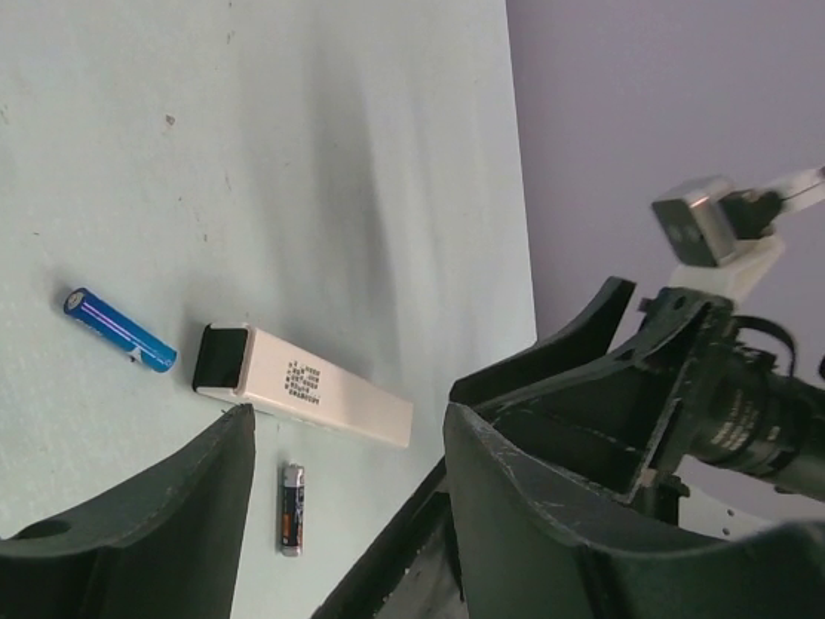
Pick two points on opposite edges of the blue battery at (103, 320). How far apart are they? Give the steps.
Physical size ≈ 4.3 cm
Opposite edges: (68, 296), (169, 365)
Apparent size = √((169 − 68)² + (365 − 296)²) = 122 px
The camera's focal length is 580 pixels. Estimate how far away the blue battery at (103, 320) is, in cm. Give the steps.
Distance = focal length × physical size ÷ apparent size = 580 × 4.3 ÷ 122 = 20.4 cm
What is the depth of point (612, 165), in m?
0.666
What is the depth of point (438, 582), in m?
0.434
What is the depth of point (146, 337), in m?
0.206
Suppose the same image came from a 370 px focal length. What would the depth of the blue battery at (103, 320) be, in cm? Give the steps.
Distance = focal length × physical size ÷ apparent size = 370 × 4.3 ÷ 122 = 13.0 cm
